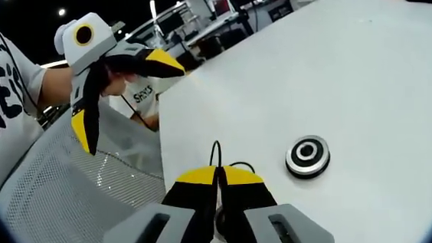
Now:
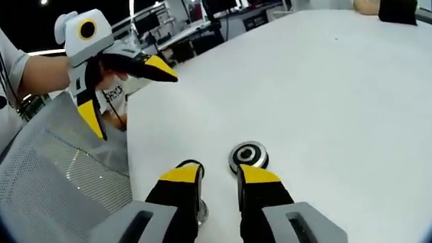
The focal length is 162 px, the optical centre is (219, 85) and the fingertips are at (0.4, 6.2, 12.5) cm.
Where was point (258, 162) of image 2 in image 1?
[320, 161]
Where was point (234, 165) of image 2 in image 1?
[292, 164]
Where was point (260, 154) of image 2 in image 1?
[323, 151]
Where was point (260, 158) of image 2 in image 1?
[322, 156]
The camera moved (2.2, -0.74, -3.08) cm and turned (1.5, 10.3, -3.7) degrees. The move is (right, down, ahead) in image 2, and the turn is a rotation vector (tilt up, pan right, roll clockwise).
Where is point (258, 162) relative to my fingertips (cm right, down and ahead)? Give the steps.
In image 1: (320, 161)
Lens distortion: too large to triangulate
Depth by eye ~ 14.9 cm
Right of the camera ~ 3.9 cm
Down from the camera ~ 7.9 cm
Offset = (right, down, depth) - fingertips = (3.9, 7.9, 14.9) - (0.4, 6.2, 12.5) = (3.5, 1.7, 2.4) cm
Between the fingers? no
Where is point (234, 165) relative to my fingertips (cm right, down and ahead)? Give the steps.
In image 1: (292, 164)
Lens distortion: too large to triangulate
Depth by eye ~ 15.6 cm
Right of the camera ~ 1.5 cm
Down from the camera ~ 8.5 cm
Offset = (right, down, depth) - fingertips = (1.5, 8.5, 15.6) - (0.4, 6.2, 12.5) = (1.1, 2.3, 3.1) cm
Between the fingers? no
